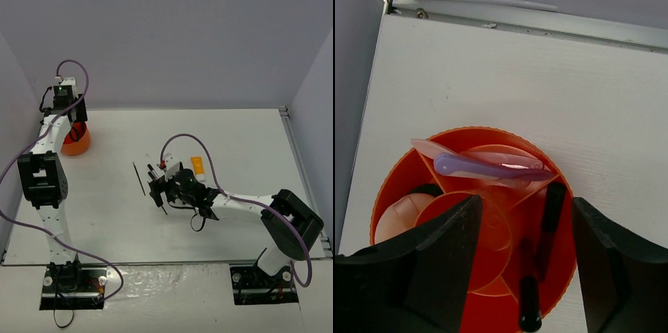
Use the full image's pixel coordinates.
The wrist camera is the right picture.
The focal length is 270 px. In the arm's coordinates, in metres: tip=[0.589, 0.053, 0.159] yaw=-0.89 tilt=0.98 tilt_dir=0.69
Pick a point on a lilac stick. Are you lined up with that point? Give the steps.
Lilac stick: at (490, 166)
Going straight down, the gripper lands at: (530, 200)
Offset right in the picture ≈ -0.030 m
Offset up in the picture ≈ 0.025 m
Picture right, in the arm's axes = (cos(yaw), sin(yaw)) = (cos(-0.89), sin(-0.89)) = (0.629, -0.777)
Picture up, in the arm's axes = (-sin(yaw), cos(yaw)) = (0.777, 0.629)
Move = offset right * picture right + offset up * picture up = -0.030 * (0.629, -0.777) + 0.025 * (0.777, 0.629) = (0.001, 0.039) m
Target = tip + move = (0.589, 0.053) + (0.001, 0.039) = (0.590, 0.092) m
Length of the move = sqrt(0.001^2 + 0.039^2) = 0.039 m
Lined up (within 0.02 m)? 0.039 >= 0.02, so no
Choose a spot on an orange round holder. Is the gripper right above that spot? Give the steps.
Orange round holder: at (562, 280)
Going straight down, the gripper lands at: (530, 200)
Offset right in the picture ≈ 0.024 m
Offset up in the picture ≈ -0.058 m
Picture right, in the arm's axes = (cos(yaw), sin(yaw)) = (cos(-0.89), sin(-0.89)) = (0.629, -0.777)
Picture up, in the arm's axes = (-sin(yaw), cos(yaw)) = (0.777, 0.629)
Move = offset right * picture right + offset up * picture up = 0.024 * (0.629, -0.777) + (-0.058) * (0.777, 0.629) = (-0.030, -0.055) m
Target = tip + move = (0.589, 0.053) + (-0.030, -0.055) = (0.559, -0.002) m
Length of the move = sqrt((-0.030)^2 + (-0.055)^2) = 0.063 m
Lined up (within 0.02 m)? 0.063 >= 0.02, so no
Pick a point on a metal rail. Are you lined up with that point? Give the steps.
Metal rail: at (594, 31)
Going straight down, the gripper lands at: (530, 200)
Offset right in the picture ≈ 0.066 m
Offset up in the picture ≈ 0.178 m
Picture right, in the arm's axes = (cos(yaw), sin(yaw)) = (cos(-0.89), sin(-0.89)) = (0.629, -0.777)
Picture up, in the arm's axes = (-sin(yaw), cos(yaw)) = (0.777, 0.629)
Move = offset right * picture right + offset up * picture up = 0.066 * (0.629, -0.777) + 0.178 * (0.777, 0.629) = (0.180, 0.061) m
Target = tip + move = (0.589, 0.053) + (0.180, 0.061) = (0.769, 0.114) m
Length of the move = sqrt(0.180^2 + 0.061^2) = 0.190 m
Lined up (within 0.02 m)? 0.190 >= 0.02, so no
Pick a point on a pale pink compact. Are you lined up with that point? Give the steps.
Pale pink compact: at (397, 215)
Going straight down, the gripper lands at: (530, 200)
Offset right in the picture ≈ -0.093 m
Offset up in the picture ≈ -0.011 m
Picture right, in the arm's axes = (cos(yaw), sin(yaw)) = (cos(-0.89), sin(-0.89)) = (0.629, -0.777)
Picture up, in the arm's axes = (-sin(yaw), cos(yaw)) = (0.777, 0.629)
Move = offset right * picture right + offset up * picture up = -0.093 * (0.629, -0.777) + (-0.011) * (0.777, 0.629) = (-0.067, 0.065) m
Target = tip + move = (0.589, 0.053) + (-0.067, 0.065) = (0.522, 0.118) m
Length of the move = sqrt((-0.067)^2 + 0.065^2) = 0.093 m
Lined up (within 0.02 m)? 0.093 >= 0.02, so no
